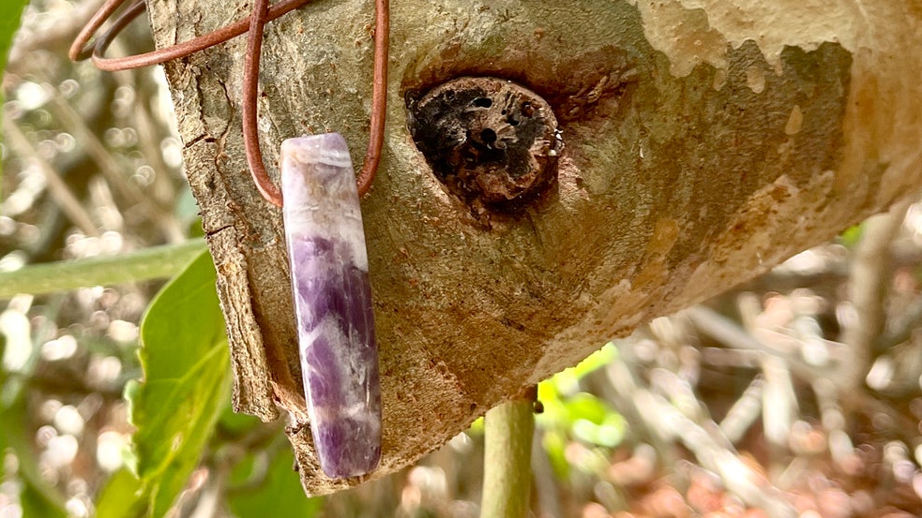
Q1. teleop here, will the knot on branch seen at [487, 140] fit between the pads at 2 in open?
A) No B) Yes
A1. B) Yes

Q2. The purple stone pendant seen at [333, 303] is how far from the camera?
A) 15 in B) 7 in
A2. B) 7 in

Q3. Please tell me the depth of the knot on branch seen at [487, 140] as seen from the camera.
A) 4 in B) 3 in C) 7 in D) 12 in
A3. C) 7 in

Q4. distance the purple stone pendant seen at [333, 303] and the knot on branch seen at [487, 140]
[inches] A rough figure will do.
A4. 1 in

